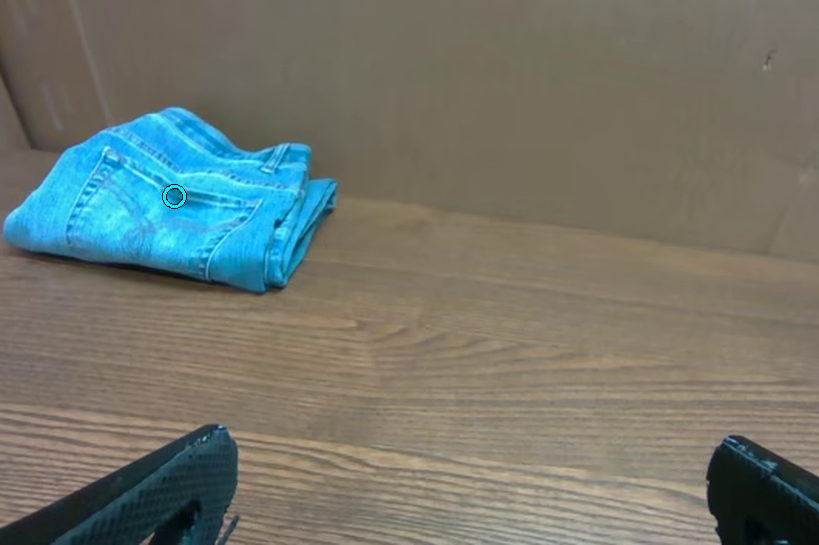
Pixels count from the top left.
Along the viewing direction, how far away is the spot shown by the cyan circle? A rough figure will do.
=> 43 cm.
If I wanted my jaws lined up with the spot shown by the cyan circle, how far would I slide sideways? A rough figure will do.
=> 26 cm to the left.
